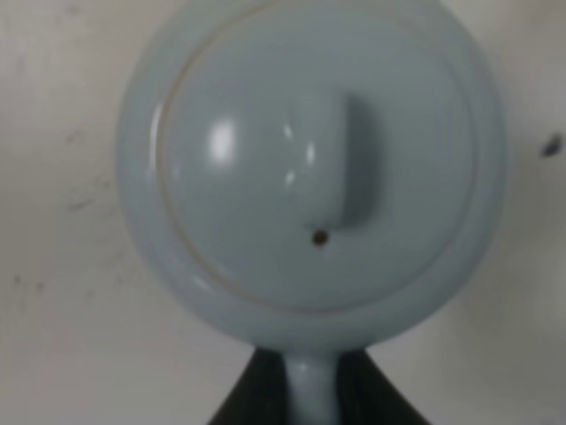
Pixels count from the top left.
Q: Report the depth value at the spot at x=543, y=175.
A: 22.2 centimetres.
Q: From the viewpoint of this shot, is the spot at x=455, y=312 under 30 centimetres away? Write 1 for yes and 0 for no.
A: 1
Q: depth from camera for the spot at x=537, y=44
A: 21.6 centimetres.
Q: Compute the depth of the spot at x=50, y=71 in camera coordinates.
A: 22.9 centimetres.
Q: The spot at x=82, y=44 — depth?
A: 22.6 centimetres.
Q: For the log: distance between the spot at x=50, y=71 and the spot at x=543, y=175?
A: 20.9 centimetres.
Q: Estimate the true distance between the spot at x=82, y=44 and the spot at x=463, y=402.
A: 22.3 centimetres.
